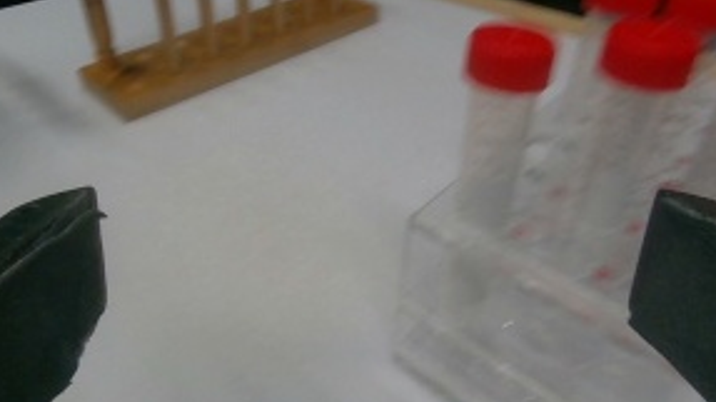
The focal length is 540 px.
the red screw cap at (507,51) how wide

Somewhere near 1.9 cm.

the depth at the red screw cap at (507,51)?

Somewhere near 12.4 cm.

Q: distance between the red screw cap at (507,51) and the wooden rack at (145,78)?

About 28.5 cm, straight-line.

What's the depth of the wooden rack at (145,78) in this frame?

Its depth is about 36.0 cm.

